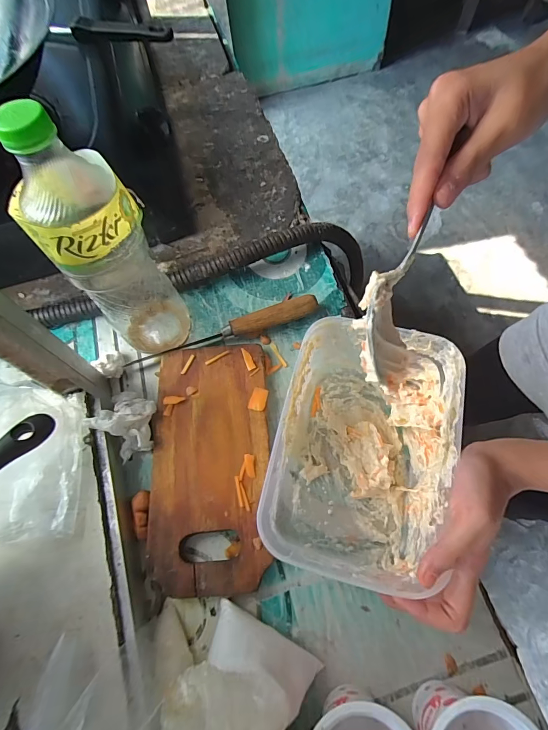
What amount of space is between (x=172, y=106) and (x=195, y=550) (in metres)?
0.640

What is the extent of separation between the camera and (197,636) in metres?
0.301

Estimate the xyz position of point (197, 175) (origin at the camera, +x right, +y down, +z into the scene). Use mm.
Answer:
(-108, -269, 525)

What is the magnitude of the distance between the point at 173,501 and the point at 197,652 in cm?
12.0

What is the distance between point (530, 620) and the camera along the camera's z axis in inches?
35.12

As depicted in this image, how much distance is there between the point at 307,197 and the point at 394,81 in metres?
0.930

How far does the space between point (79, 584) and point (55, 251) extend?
0.850 feet

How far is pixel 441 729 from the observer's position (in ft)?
0.682

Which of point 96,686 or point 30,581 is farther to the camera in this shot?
point 30,581

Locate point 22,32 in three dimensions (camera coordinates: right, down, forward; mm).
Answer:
(-280, -371, 418)

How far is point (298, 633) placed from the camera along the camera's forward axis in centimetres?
29.4

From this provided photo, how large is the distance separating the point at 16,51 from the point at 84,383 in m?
0.402

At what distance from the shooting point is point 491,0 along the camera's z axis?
194.5 centimetres

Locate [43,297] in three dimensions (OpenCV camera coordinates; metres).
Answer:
(-0.283, -0.083, 0.454)

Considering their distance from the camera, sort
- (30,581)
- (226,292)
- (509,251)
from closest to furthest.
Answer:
1. (30,581)
2. (226,292)
3. (509,251)

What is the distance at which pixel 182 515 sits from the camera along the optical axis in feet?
1.077

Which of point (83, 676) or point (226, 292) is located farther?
point (226, 292)

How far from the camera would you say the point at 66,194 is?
0.300 meters

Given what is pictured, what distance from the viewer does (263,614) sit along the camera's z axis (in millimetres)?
301

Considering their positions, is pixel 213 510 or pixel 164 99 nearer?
pixel 213 510

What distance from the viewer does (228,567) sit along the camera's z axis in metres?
0.310

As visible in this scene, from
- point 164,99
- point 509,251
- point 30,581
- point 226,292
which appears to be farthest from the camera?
point 509,251

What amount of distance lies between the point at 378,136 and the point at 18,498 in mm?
1917
